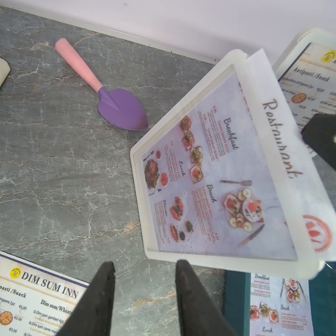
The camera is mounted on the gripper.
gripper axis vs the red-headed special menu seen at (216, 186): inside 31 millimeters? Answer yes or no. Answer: no
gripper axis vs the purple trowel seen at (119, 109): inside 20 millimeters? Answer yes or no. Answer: no
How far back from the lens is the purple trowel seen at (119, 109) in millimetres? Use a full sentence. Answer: The purple trowel seen at (119, 109) sits 351 millimeters from the camera.
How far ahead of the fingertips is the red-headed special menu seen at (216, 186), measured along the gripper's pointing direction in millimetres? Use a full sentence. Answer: Depth-wise, along the approach, the red-headed special menu seen at (216, 186) lies in front of the fingers by 87 millimeters.
